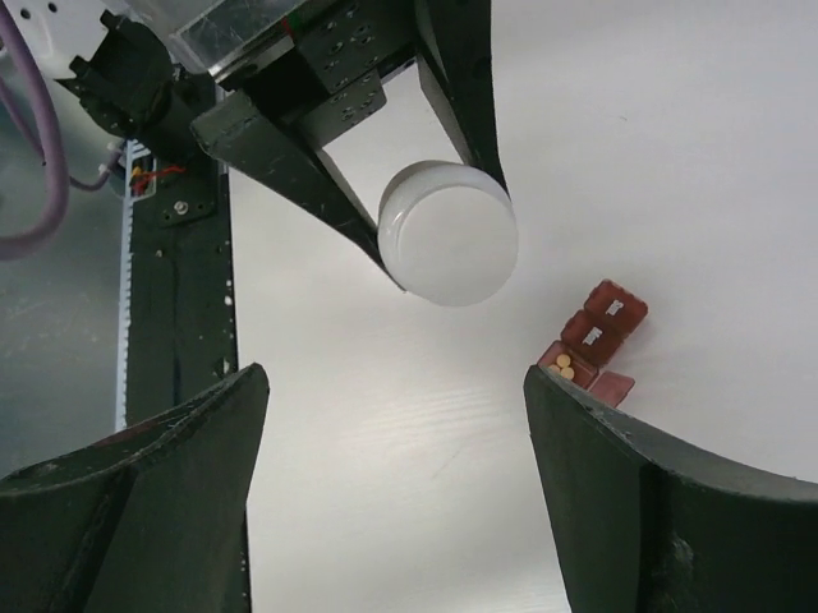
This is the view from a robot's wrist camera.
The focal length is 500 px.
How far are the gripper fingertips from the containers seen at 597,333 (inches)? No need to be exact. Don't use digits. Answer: ten inches
